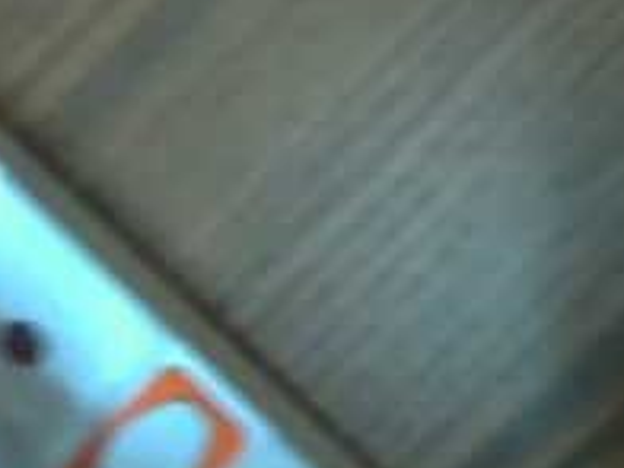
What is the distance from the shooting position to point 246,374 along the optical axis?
6.09 inches

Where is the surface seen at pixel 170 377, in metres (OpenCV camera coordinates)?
(-0.019, 0.020, 0.145)

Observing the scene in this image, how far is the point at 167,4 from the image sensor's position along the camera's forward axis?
0.171 meters

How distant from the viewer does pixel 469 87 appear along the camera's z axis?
155 mm

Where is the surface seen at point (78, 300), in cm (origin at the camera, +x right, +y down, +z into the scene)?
(-3.2, 0.9, 14.9)

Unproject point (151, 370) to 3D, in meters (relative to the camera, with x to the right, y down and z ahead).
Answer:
(-0.021, 0.019, 0.146)

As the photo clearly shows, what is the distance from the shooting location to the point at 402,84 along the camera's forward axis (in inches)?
6.22

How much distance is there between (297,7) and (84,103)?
3.8 cm

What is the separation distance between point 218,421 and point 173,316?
0.019 meters

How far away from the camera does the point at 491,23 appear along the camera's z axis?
0.507ft

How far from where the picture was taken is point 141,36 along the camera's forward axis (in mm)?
172

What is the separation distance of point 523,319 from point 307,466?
0.125 feet

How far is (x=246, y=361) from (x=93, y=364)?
2.4 cm

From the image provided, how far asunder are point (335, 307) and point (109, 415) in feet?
0.120

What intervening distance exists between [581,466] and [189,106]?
0.082m

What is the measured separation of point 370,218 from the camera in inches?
6.23

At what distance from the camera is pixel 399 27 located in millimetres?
159

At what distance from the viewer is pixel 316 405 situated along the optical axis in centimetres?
15.9
